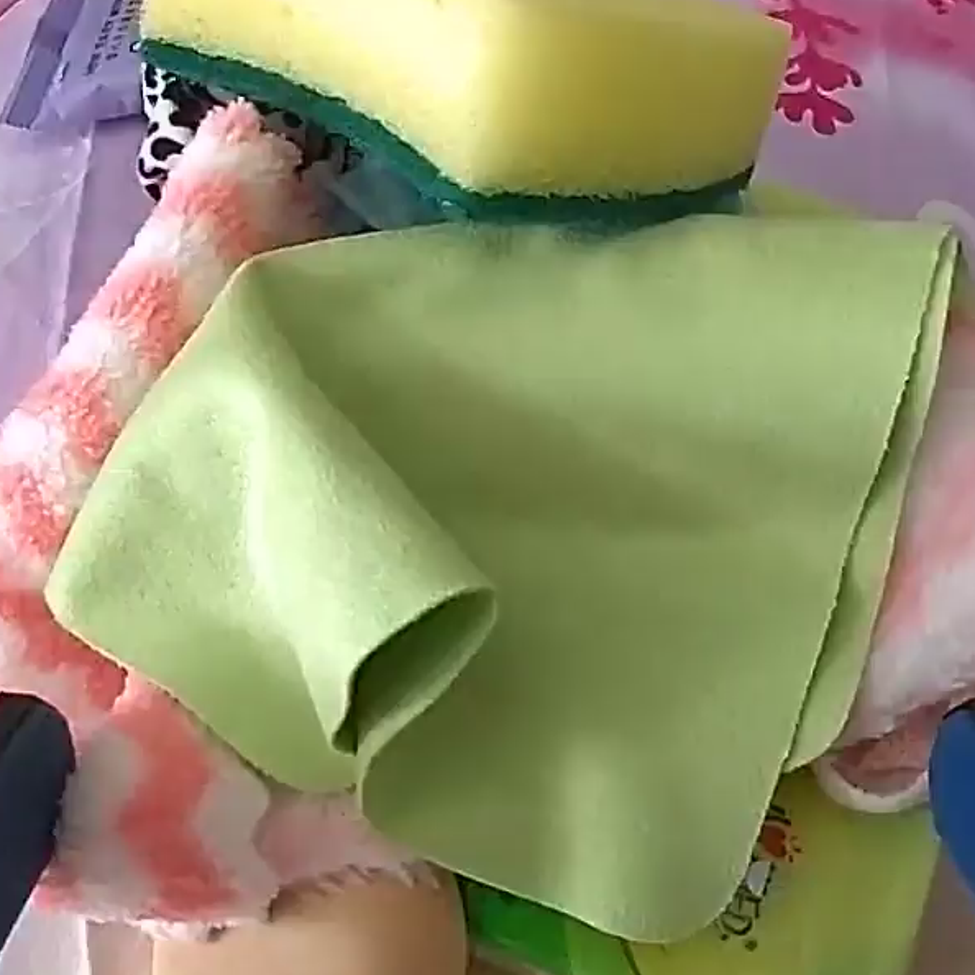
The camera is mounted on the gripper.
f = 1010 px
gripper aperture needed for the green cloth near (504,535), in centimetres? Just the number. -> 9.2
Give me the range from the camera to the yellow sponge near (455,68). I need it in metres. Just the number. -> 0.119
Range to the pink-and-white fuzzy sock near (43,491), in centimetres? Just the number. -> 13.5
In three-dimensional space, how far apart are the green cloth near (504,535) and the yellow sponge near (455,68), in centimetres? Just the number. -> 5.9
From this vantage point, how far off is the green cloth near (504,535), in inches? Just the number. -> 5.0
